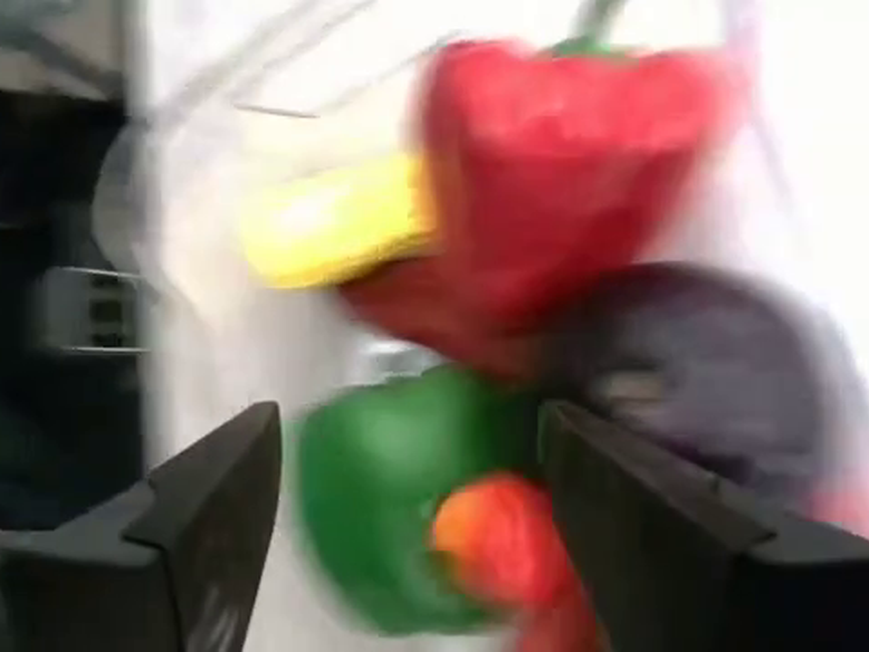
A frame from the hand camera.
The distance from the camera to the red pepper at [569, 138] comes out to 0.122 meters.
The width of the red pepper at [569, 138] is 0.056 meters.
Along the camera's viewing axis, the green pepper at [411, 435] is 0.157 meters out.
